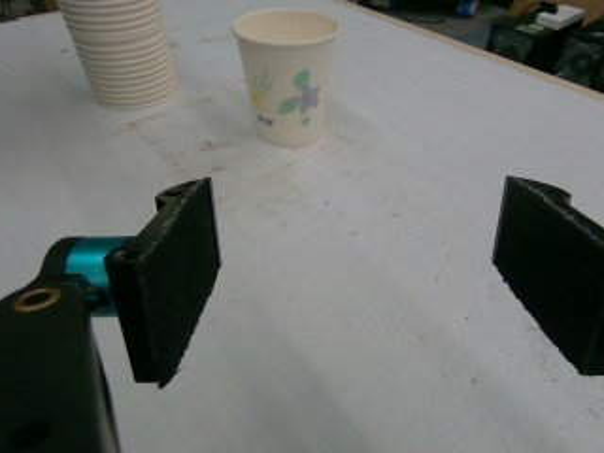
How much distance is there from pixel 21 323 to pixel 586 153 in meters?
0.363

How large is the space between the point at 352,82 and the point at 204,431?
0.332 meters

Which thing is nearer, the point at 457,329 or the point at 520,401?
the point at 520,401

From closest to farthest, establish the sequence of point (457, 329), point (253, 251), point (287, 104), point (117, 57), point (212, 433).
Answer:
point (212, 433), point (457, 329), point (253, 251), point (287, 104), point (117, 57)

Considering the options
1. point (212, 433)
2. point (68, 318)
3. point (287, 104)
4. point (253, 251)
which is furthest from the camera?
point (287, 104)

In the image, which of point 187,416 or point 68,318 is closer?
point 68,318

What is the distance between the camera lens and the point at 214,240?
122mm

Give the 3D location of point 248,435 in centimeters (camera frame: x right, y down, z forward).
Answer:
(-2.1, 8.2, 16.2)

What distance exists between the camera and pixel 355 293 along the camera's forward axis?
211mm

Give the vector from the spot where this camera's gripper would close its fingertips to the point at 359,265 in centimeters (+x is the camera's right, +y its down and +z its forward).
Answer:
(1.7, 1.3, 11.3)

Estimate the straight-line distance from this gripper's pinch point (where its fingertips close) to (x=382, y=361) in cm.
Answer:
9.1

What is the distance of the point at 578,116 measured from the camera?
1.139ft

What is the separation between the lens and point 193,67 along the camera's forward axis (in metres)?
0.418

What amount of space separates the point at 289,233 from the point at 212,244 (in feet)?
0.408

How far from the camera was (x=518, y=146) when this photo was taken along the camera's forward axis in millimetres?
312

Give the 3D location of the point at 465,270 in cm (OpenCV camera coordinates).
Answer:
(9.0, 2.4, 22.1)

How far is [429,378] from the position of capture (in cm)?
17.6

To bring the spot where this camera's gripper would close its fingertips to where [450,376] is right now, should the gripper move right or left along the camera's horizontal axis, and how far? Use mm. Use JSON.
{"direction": "right", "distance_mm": 50}

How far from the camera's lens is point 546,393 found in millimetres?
170

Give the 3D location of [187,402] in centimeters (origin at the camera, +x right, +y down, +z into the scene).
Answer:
(-4.7, 7.3, 17.1)

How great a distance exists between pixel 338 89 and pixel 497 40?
134.5cm

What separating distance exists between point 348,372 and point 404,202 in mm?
124

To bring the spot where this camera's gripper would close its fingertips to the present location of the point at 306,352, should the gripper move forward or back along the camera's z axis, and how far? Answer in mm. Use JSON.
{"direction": "forward", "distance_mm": 76}

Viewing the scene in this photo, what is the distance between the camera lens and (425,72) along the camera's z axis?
0.413m

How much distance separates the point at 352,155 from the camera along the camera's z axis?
0.303 meters

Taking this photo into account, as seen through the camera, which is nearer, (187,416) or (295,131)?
(187,416)

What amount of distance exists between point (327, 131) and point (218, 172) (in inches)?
3.82
